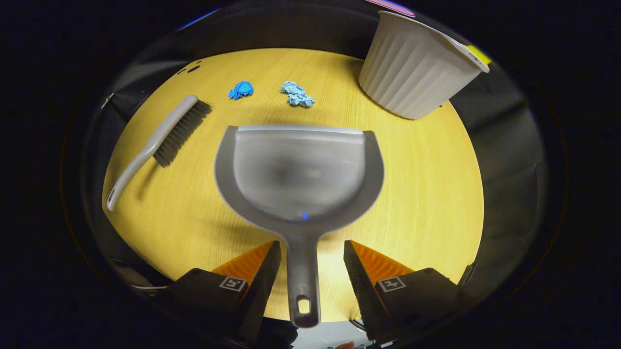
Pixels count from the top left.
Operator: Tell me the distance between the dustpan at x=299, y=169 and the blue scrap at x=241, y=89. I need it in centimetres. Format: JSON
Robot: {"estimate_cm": 21.1}
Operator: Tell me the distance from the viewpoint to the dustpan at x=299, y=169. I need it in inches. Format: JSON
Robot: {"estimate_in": 7.8}
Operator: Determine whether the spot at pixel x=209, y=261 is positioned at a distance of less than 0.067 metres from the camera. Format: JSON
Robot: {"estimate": false}
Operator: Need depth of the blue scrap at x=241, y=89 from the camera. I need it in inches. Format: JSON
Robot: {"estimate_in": 8.8}
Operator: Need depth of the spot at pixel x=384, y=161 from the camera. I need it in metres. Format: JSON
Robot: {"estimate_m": 0.226}
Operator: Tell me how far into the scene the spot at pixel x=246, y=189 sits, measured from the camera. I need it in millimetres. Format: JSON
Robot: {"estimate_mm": 187}
